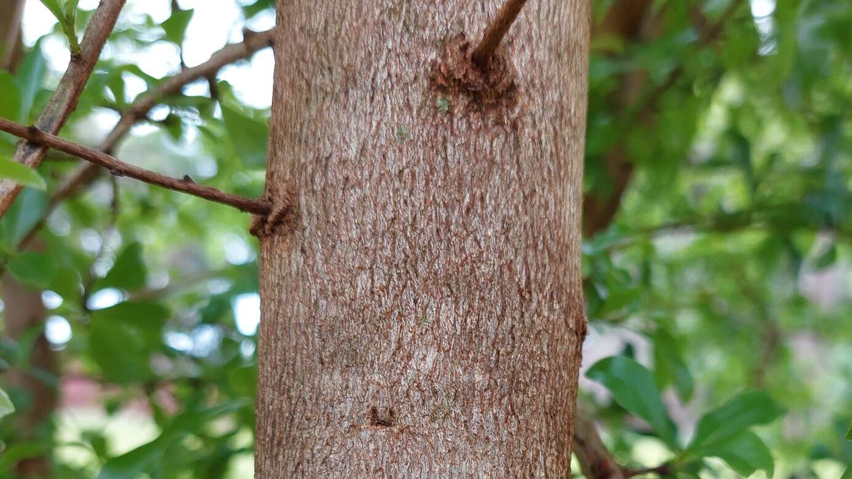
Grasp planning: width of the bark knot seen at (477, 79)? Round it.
approximately 2 cm
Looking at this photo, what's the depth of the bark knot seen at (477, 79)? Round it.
approximately 41 cm
